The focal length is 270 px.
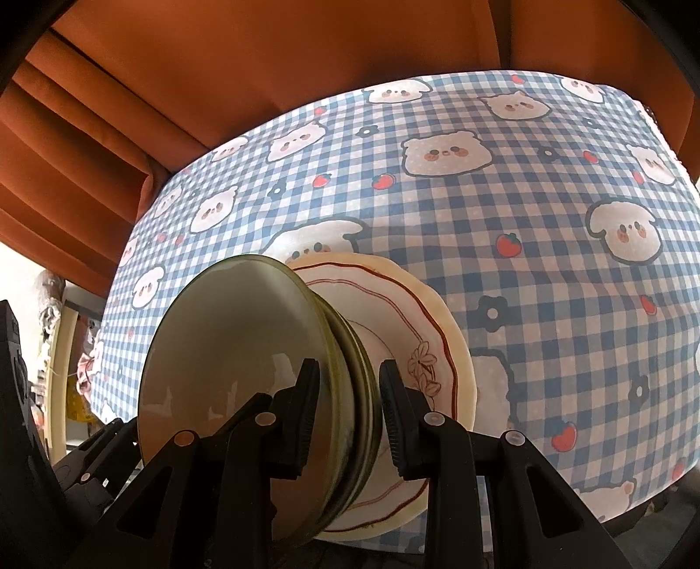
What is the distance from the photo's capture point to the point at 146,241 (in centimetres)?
44.1

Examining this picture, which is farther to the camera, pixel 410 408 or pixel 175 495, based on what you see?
pixel 410 408

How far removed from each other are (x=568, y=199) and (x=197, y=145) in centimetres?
65.3

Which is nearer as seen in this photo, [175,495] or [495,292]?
[175,495]

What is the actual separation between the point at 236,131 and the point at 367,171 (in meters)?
0.359

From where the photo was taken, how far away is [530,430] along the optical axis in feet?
0.464

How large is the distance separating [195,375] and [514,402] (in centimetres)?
20.5

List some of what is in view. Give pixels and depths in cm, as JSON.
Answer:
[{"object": "cream plate", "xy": [420, 333], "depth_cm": 14.6}]

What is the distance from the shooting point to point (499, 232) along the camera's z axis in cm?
20.1

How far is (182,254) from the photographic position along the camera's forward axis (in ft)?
1.170

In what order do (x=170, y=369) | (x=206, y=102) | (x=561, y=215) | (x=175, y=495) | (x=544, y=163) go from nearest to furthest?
1. (x=175, y=495)
2. (x=170, y=369)
3. (x=561, y=215)
4. (x=544, y=163)
5. (x=206, y=102)

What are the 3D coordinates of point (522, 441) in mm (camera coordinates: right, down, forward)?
(53, 43, 61)

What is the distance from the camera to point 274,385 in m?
0.132

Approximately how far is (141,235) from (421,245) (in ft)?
1.954

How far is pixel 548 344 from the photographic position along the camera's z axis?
0.516 feet

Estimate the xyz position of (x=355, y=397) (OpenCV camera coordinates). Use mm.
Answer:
(3, 34, 90)

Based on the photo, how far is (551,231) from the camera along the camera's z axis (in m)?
0.182

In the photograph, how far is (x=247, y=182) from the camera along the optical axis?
35.7cm
